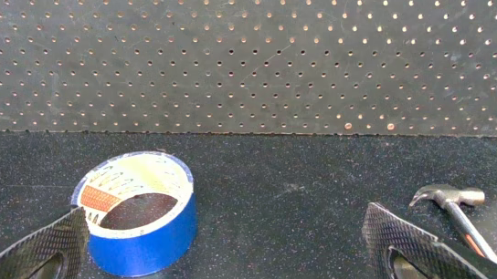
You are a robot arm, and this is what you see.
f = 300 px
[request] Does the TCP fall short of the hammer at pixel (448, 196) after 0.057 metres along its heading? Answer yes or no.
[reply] Yes
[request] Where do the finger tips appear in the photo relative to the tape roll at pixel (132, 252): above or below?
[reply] Above
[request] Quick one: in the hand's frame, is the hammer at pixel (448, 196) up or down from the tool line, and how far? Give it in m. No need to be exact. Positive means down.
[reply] +0.11
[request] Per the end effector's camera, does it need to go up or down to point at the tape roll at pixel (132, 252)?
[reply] down
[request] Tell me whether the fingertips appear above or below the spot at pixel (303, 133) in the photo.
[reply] Below
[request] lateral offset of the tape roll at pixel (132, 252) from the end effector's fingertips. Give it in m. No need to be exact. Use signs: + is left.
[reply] +0.07
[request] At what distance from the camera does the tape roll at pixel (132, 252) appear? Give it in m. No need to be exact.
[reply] 0.21
